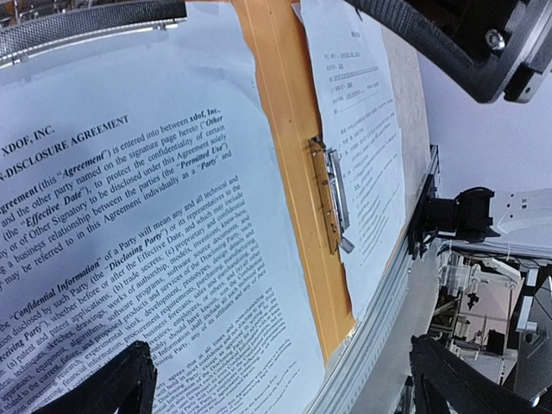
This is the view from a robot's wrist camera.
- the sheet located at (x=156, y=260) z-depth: 11.8 centimeters
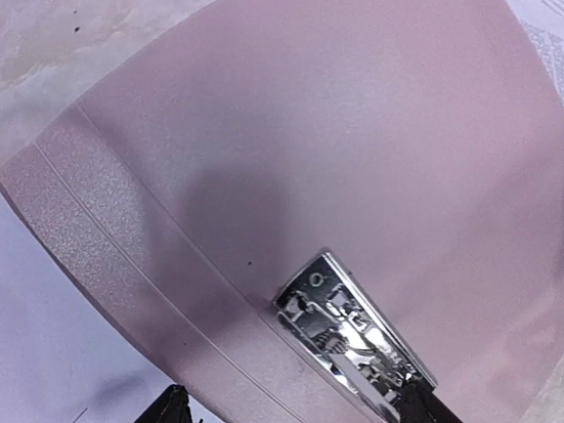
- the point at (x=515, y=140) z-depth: 17.6 centimeters
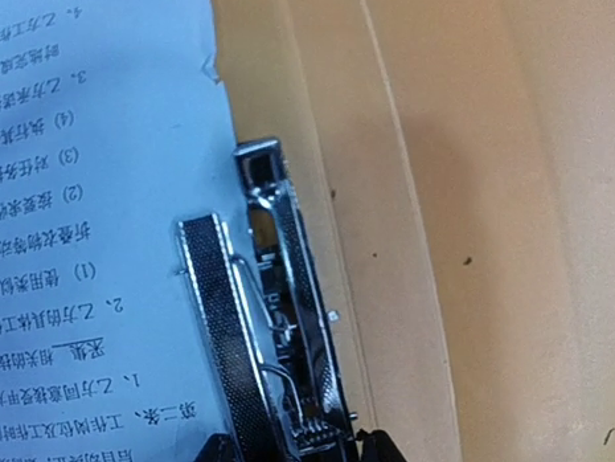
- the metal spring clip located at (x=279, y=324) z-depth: 9.3 centimeters
